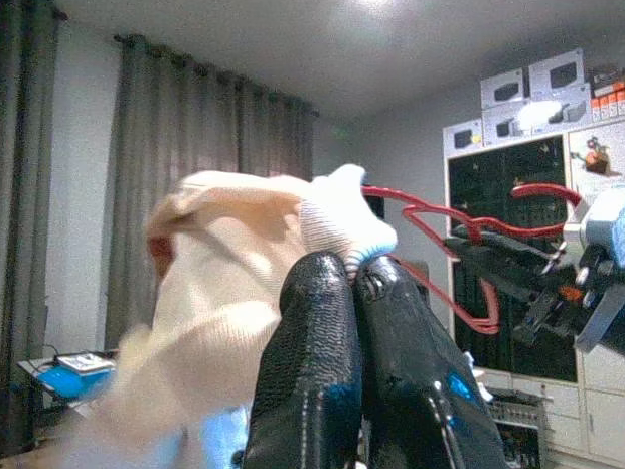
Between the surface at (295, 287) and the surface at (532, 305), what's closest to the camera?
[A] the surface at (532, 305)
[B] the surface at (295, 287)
B

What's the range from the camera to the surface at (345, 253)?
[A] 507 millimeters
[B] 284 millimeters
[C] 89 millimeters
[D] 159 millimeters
C

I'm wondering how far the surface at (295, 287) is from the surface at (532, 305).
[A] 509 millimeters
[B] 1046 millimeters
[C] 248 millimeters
C

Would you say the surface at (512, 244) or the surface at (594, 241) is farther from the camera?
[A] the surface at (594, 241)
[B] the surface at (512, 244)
B

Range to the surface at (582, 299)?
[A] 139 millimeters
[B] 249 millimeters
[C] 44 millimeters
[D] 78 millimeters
B

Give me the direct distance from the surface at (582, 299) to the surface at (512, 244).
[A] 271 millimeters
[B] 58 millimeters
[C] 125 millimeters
B

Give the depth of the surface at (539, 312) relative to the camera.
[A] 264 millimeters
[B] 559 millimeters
A

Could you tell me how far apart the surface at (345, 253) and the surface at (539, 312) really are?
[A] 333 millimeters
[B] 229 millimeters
B

